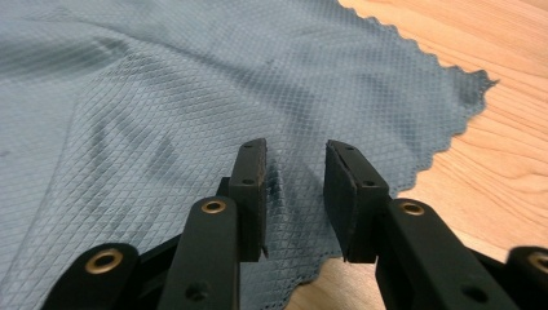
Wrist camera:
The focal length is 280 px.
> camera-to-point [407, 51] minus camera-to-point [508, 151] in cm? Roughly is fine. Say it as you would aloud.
three centimetres
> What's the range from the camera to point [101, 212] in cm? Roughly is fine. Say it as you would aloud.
nine centimetres
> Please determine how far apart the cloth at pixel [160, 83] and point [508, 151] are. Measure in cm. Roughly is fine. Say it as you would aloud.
fifteen centimetres
